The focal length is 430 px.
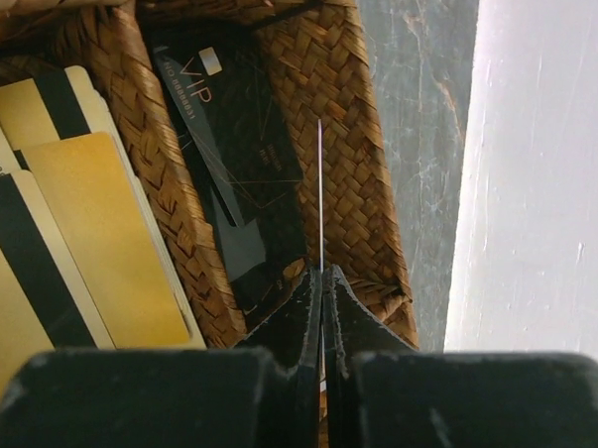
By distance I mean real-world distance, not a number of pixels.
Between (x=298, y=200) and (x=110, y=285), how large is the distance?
109 millimetres

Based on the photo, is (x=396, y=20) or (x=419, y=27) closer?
(x=396, y=20)

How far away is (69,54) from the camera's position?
0.149 meters

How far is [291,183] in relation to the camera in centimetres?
23.6

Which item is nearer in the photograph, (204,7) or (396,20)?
(204,7)

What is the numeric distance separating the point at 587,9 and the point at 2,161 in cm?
44.1

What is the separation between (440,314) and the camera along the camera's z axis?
0.398 metres

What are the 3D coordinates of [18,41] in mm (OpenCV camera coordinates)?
(-88, -57, 139)

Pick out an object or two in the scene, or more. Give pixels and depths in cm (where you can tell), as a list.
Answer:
- wicker basket (359, 163): 20.3 cm
- black VIP card (227, 153): 20.6 cm
- thin card (320, 182)

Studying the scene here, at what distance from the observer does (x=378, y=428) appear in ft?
0.100

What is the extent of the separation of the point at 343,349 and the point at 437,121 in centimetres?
33.0

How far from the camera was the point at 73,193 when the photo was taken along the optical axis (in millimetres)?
155

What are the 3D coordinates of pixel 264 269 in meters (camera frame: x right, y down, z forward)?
(-0.018, 0.024, 0.229)

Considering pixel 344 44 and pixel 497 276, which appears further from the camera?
pixel 497 276

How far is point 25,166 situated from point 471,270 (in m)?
0.384

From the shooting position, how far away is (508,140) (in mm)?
403

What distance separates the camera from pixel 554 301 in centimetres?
36.5

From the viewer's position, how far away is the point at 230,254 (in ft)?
0.704
